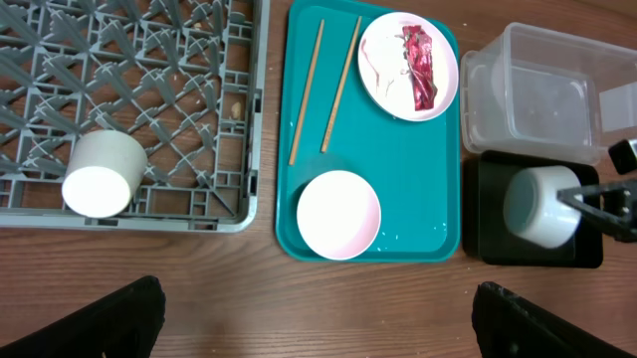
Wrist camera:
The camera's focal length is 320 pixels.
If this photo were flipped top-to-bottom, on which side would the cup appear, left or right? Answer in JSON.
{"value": "left"}
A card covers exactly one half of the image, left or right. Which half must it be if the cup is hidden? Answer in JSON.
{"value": "left"}
